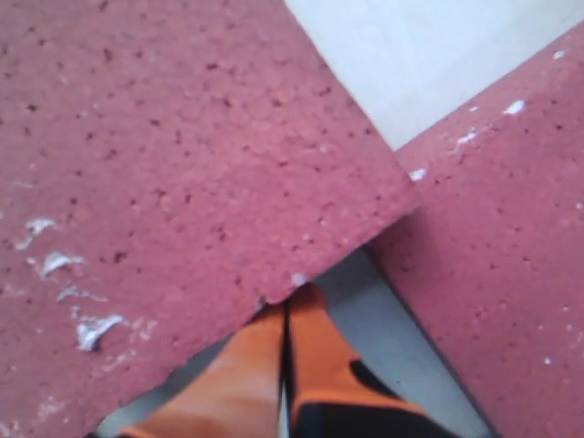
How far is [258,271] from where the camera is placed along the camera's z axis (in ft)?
0.316

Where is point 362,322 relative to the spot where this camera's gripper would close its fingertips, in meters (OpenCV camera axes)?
(0.027, 0.013, 0.045)

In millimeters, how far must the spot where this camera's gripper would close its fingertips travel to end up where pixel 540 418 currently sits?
72

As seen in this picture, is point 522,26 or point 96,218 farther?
point 522,26

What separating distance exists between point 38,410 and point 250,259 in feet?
0.207

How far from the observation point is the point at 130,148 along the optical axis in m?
0.089

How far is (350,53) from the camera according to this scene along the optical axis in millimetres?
154

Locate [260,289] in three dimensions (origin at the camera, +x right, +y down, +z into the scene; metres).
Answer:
(-0.007, 0.020, 0.097)

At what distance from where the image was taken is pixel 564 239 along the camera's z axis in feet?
0.377

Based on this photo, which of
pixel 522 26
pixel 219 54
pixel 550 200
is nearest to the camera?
pixel 219 54

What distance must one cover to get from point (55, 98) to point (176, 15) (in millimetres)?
28

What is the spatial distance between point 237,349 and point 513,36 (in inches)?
5.51

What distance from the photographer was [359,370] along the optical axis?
7.8cm

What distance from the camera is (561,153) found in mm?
112

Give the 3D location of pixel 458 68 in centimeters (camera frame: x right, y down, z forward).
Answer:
(5.8, -4.5, 15.6)

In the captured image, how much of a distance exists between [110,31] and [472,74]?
121mm

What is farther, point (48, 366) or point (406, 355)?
point (406, 355)

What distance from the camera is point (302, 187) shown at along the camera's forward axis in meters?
0.093

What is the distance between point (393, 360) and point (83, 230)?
12.2 cm

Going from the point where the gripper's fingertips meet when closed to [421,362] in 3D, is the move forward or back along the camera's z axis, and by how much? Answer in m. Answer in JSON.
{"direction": "forward", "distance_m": 0.048}

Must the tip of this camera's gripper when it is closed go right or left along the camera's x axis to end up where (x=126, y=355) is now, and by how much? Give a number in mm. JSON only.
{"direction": "left", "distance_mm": 36}

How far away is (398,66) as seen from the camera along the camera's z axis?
0.510 ft

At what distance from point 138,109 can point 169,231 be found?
0.082ft

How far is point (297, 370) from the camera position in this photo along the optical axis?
8.0 cm

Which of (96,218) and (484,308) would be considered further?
(484,308)

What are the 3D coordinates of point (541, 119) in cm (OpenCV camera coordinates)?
(6.1, -1.9, 11.1)

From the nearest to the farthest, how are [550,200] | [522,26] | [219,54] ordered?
[219,54] → [550,200] → [522,26]
